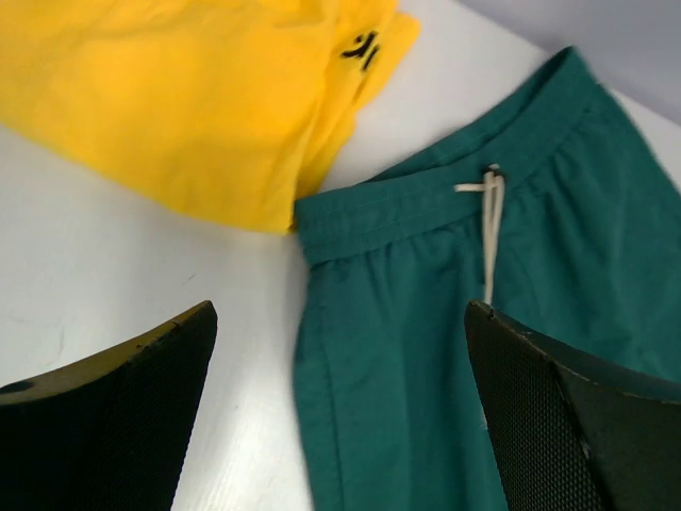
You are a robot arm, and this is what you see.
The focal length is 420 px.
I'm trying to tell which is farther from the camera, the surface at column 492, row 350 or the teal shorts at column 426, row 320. the teal shorts at column 426, row 320
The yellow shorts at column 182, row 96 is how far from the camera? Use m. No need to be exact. 0.28 m
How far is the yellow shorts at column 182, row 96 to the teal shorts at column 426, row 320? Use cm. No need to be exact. 24 cm
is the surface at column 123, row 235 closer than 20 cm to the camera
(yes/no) no
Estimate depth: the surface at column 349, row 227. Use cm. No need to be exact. 31 cm
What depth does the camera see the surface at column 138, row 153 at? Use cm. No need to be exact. 27 cm
